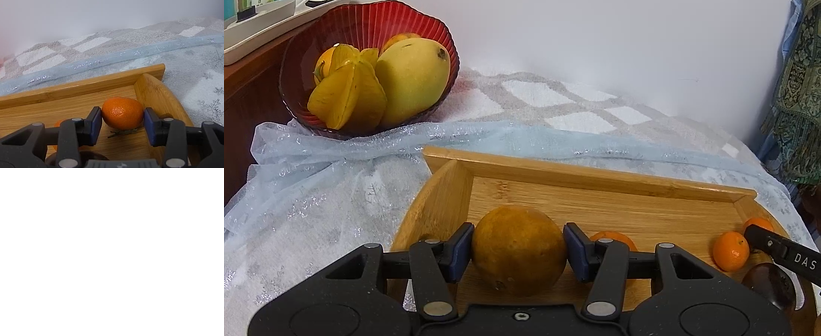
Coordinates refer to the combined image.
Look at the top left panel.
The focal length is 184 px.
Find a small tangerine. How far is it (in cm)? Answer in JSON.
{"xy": [122, 112], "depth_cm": 13.3}
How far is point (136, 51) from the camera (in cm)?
31.5
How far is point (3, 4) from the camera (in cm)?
44.3
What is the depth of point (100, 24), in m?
0.51
